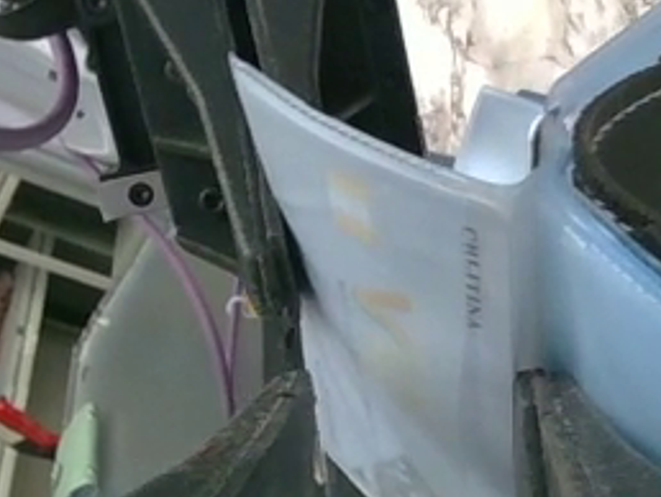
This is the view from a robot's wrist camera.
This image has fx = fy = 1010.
Of the spot at pixel (x=236, y=1) and the spot at pixel (x=475, y=495), which one is farther from the camera? Answer: The spot at pixel (x=236, y=1)
Of the spot at pixel (x=70, y=211) and the spot at pixel (x=457, y=206), which one is farther from the camera? Answer: The spot at pixel (x=70, y=211)
Of the spot at pixel (x=6, y=434) and the spot at pixel (x=326, y=216), which one is farther from the camera? Answer: The spot at pixel (x=6, y=434)
How far are the spot at pixel (x=311, y=137) and the spot at pixel (x=6, y=434) from each other in cm? Roughly is fine. Write numbers in words. Answer: One hundred five centimetres
So is the spot at pixel (x=311, y=137) further from the camera than 10 centimetres, would you say? Answer: Yes
How far is the spot at pixel (x=70, y=211) away from the spot at pixel (x=475, y=495) in cm? Roughly is fine. Write numbers in words. Answer: Three hundred twenty-two centimetres
